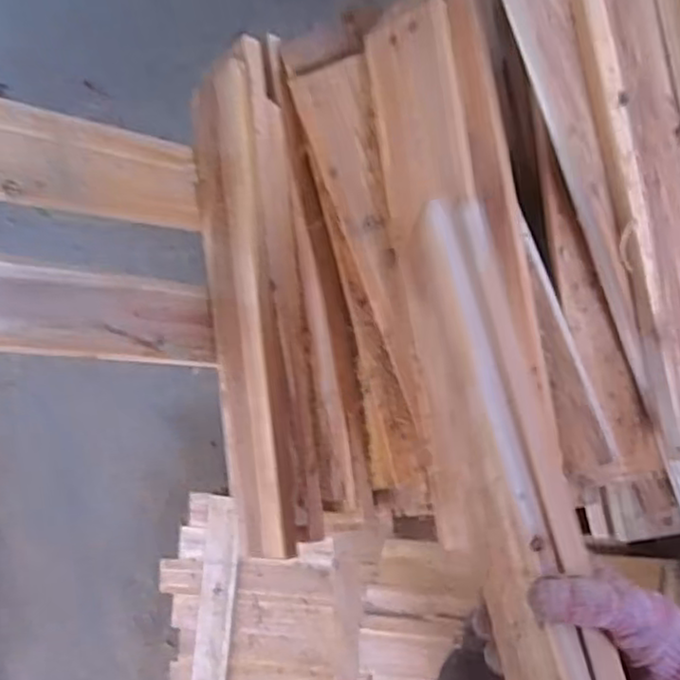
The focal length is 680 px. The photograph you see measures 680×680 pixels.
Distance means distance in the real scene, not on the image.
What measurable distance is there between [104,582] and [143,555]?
15.6cm

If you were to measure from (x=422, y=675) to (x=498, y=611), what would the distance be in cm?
81.2

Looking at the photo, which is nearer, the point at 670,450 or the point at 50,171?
the point at 670,450

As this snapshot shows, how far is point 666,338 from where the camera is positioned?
57.9cm

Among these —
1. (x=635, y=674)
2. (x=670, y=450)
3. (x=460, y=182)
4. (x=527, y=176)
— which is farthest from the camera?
(x=527, y=176)

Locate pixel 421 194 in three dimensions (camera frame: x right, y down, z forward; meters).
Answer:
(0.077, -0.128, 0.663)

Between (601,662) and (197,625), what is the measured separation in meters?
1.35

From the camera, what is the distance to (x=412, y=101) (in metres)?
0.68

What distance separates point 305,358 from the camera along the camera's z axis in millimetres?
713

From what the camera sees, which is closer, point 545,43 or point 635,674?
point 635,674

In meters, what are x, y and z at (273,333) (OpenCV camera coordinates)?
(-0.064, -0.001, 0.688)

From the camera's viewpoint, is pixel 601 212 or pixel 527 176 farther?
pixel 527 176

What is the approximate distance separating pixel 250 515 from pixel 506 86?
19.96 inches

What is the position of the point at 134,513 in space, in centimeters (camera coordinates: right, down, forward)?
(-60.4, 51.9, 197.2)

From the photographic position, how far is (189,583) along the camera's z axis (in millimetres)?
1551

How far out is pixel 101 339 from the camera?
0.66 metres

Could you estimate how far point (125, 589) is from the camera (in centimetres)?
194.7

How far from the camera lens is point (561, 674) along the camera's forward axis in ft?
1.21

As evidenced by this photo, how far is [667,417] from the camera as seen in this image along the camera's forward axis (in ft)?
1.88

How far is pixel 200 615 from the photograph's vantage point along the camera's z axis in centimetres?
153.5

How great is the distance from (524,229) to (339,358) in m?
0.23

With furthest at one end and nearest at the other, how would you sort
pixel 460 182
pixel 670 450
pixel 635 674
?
pixel 460 182 → pixel 670 450 → pixel 635 674

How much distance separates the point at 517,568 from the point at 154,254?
176.6 cm
